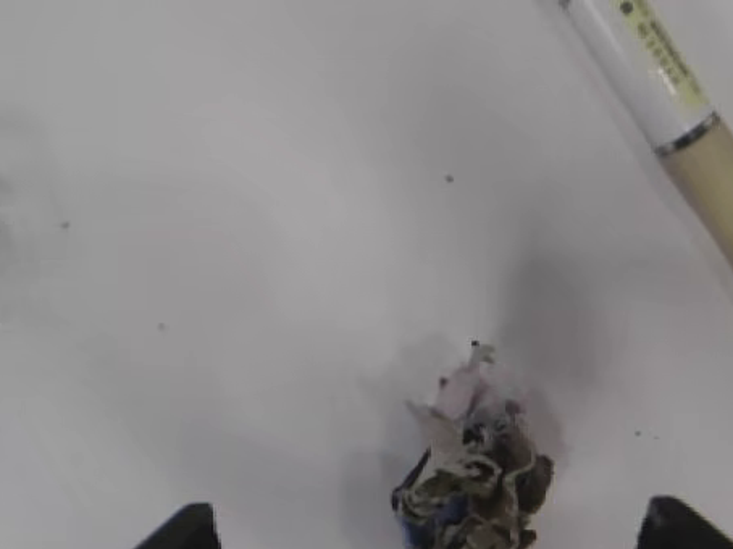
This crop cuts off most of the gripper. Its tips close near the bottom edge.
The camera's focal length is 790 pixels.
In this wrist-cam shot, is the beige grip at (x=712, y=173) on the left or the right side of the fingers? right
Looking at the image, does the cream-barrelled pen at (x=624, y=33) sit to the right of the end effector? yes
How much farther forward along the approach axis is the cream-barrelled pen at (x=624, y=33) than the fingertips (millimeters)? 42
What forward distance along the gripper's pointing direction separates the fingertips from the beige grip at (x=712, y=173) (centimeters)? 3.6
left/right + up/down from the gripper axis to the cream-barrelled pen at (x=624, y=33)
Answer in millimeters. right: 34, up: 68
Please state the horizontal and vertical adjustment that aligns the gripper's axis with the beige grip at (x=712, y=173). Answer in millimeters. right: 50, up: 46
